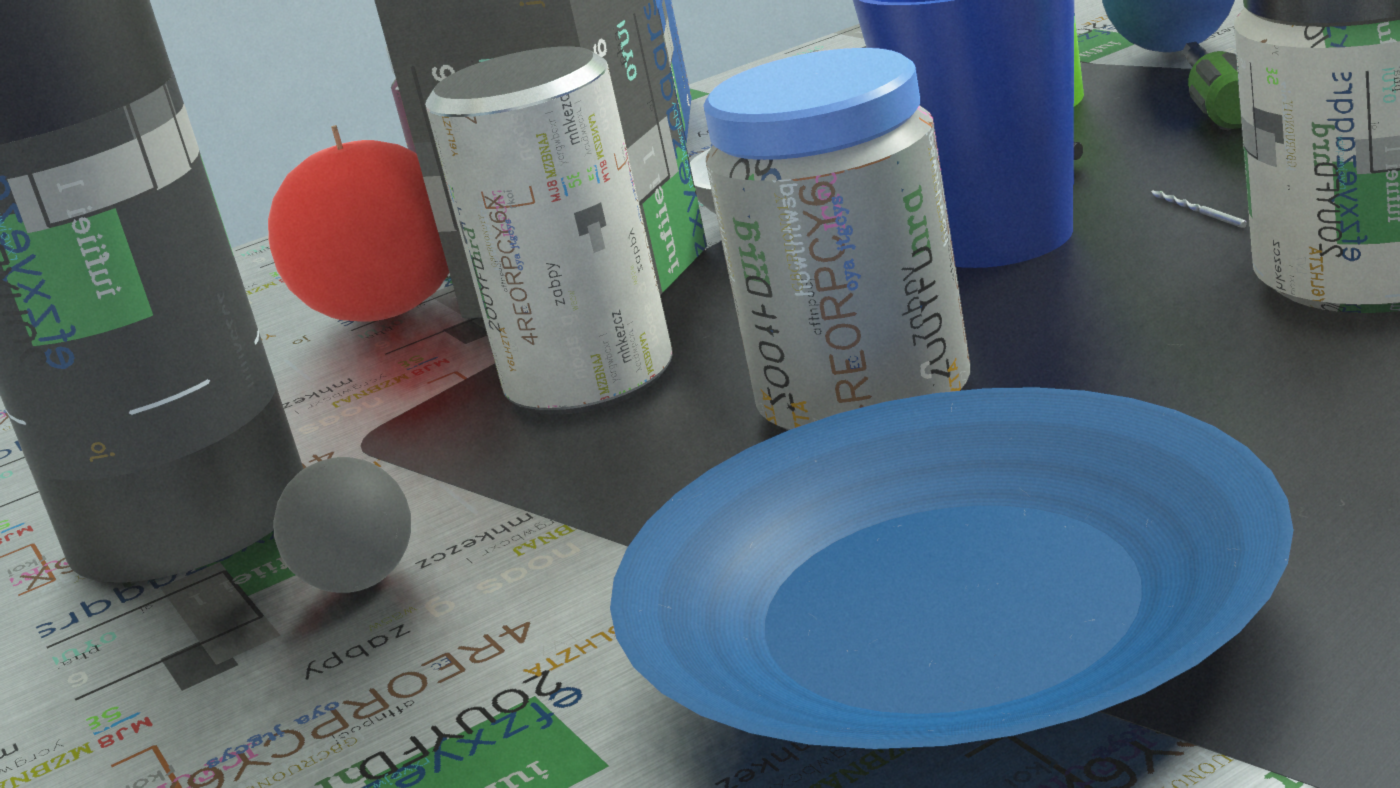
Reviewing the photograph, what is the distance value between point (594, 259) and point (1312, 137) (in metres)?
0.24

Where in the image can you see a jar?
[835, 234]

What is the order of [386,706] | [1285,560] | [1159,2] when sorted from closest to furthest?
[1285,560] < [386,706] < [1159,2]

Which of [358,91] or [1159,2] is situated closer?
[1159,2]

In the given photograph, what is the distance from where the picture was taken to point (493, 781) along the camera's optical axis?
47.1 centimetres

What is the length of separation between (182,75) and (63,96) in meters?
3.53

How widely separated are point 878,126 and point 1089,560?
0.15 metres

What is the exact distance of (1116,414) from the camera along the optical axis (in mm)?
539

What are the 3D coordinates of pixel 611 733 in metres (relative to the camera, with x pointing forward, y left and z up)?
(0.480, 0.023, -0.090)

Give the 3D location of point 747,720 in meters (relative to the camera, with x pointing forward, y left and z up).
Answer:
(0.433, -0.011, -0.078)

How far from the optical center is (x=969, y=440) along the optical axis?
0.56 metres

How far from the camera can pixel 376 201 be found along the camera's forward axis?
0.76 m

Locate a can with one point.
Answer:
(552,228)

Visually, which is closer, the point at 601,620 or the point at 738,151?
the point at 601,620

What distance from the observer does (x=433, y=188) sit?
75.4cm

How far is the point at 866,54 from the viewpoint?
59.7 cm

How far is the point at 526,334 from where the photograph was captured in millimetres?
654

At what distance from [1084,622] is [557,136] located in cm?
25.7

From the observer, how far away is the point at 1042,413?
0.55 m
